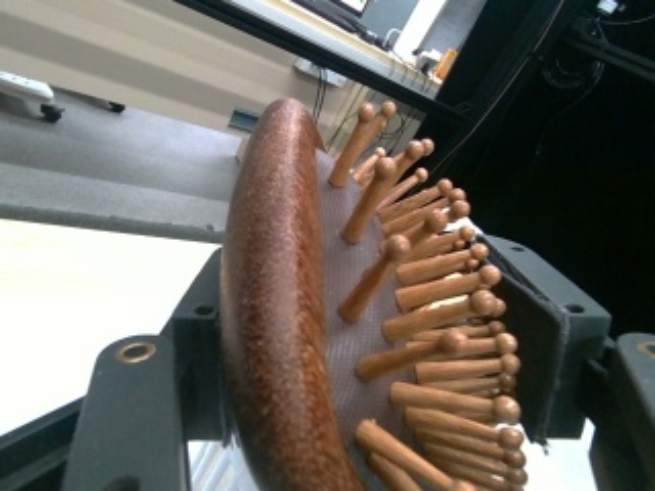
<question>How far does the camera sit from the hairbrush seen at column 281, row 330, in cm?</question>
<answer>Approx. 5.7 centimetres</answer>
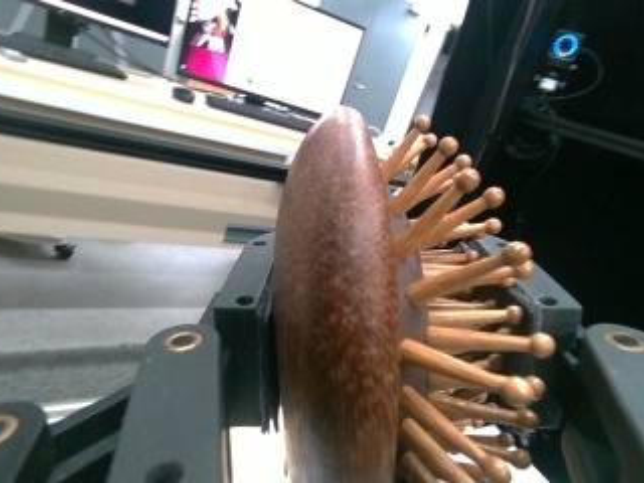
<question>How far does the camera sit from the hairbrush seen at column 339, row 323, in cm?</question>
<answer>Approx. 6.5 centimetres</answer>
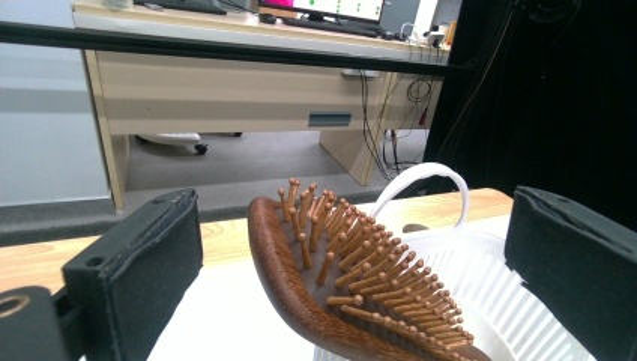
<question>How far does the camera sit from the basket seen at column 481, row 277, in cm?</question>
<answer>Approx. 26.2 centimetres</answer>
